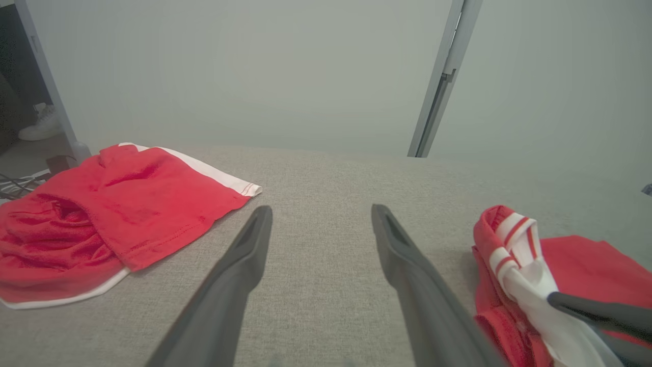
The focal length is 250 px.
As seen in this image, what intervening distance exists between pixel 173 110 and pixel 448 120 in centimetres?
77.3

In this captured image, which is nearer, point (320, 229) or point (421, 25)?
point (320, 229)

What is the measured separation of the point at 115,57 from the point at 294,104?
1.430 ft

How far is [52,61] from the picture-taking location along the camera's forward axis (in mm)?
555

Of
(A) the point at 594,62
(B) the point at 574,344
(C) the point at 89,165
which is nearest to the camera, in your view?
(B) the point at 574,344

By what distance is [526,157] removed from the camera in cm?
81.8

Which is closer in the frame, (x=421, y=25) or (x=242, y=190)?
(x=242, y=190)

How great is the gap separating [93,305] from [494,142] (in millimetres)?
967

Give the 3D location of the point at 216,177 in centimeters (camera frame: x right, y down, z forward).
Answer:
(-13.7, -2.2, 31.0)

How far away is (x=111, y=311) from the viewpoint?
0.176 m

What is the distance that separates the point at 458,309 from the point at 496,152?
924 mm

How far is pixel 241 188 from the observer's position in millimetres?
299

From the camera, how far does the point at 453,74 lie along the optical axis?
0.669 meters

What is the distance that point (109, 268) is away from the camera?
0.189 m

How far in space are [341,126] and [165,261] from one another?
0.592 m

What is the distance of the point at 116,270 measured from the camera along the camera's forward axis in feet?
0.635

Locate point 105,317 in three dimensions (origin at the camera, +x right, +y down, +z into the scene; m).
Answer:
(-0.160, 0.088, 0.172)

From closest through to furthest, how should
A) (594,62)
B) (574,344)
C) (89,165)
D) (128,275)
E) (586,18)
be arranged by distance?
1. (574,344)
2. (128,275)
3. (89,165)
4. (586,18)
5. (594,62)

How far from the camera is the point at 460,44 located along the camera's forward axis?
630 mm

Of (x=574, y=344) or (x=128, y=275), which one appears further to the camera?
(x=128, y=275)

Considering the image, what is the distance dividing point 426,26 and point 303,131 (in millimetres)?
402

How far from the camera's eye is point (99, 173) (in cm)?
27.3

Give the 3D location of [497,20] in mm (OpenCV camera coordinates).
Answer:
(425, -436, 599)
